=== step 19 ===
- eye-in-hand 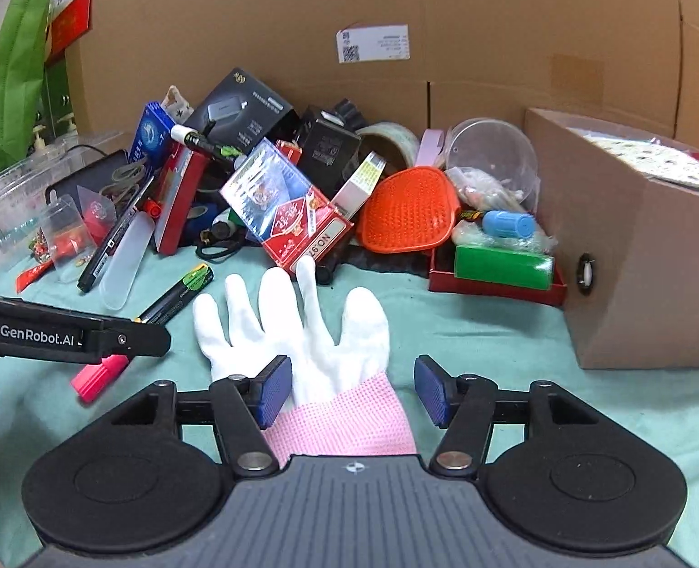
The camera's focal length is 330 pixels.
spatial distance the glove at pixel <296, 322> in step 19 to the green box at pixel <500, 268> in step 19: 128 mm
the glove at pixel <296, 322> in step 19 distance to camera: 202 mm
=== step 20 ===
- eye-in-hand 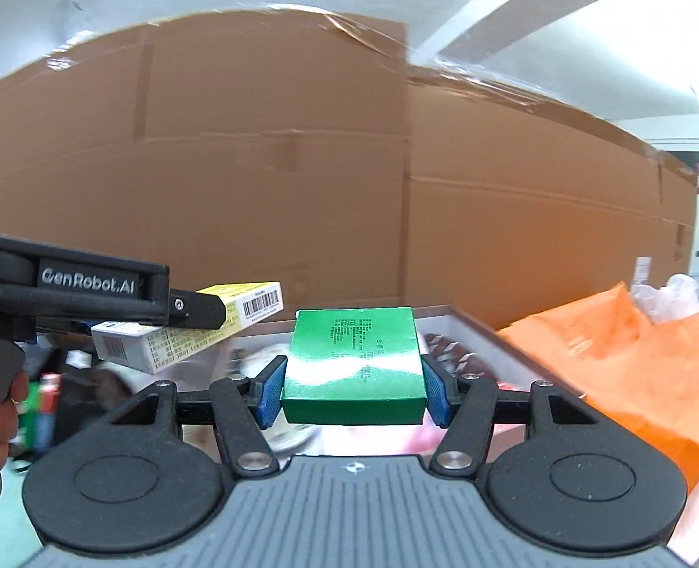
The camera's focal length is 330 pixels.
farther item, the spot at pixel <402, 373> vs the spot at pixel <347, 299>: the spot at pixel <347, 299>
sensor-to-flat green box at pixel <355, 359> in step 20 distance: 119 mm
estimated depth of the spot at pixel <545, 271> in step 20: 506 mm
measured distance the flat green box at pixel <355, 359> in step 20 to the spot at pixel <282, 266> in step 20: 324 mm
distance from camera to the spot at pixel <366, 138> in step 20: 403 mm
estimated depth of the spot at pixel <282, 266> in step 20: 427 mm
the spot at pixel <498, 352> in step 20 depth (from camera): 349 mm
